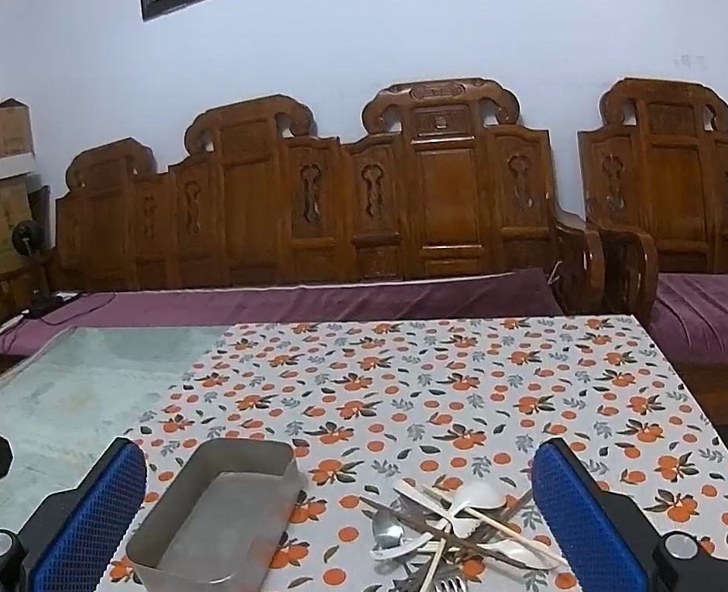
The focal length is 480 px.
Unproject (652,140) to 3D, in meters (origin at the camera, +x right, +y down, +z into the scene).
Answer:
(0.964, -0.521, 1.320)

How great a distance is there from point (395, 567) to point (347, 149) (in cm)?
140.9

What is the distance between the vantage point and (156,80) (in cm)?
168.1

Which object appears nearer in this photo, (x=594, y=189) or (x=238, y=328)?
(x=238, y=328)

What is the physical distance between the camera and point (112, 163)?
180.3 centimetres

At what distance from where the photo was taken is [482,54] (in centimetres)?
141.9

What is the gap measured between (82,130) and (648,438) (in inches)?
90.92

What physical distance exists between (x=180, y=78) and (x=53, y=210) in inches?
37.85

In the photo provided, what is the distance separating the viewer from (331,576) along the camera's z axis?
0.390 meters

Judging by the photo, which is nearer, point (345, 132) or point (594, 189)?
point (594, 189)

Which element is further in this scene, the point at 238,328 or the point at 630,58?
the point at 630,58

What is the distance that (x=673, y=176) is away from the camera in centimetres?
131.9

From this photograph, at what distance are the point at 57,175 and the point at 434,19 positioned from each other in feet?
6.012

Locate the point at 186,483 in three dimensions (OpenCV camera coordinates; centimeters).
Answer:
(-19.8, 21.0, 48.0)

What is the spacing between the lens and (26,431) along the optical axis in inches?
25.93

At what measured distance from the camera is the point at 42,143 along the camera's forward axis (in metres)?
1.891

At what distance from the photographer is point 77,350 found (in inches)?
38.71

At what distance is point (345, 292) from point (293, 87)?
2.537 feet

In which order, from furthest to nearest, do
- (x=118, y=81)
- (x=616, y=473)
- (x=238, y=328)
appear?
(x=118, y=81) → (x=238, y=328) → (x=616, y=473)

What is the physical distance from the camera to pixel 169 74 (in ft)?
5.445

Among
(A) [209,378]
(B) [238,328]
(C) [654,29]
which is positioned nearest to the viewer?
(A) [209,378]

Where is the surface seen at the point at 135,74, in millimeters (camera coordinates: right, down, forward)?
(-948, -947, 1688)

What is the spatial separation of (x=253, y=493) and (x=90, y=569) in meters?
0.468
